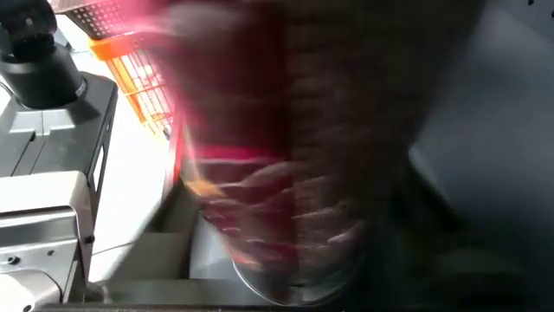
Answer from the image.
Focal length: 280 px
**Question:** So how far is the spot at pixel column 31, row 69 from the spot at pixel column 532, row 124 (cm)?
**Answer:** Roughly 52.0 cm.

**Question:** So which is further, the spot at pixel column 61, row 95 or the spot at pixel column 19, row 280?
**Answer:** It would be the spot at pixel column 61, row 95.

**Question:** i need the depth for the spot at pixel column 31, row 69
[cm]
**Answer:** Depth: 35.7 cm.

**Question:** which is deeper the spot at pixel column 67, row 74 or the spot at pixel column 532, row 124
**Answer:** Looks like the spot at pixel column 67, row 74.

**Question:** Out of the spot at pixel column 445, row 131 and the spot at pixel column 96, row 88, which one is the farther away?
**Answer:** That's the spot at pixel column 96, row 88.

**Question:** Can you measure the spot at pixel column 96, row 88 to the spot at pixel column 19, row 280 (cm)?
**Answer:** 28.1 cm

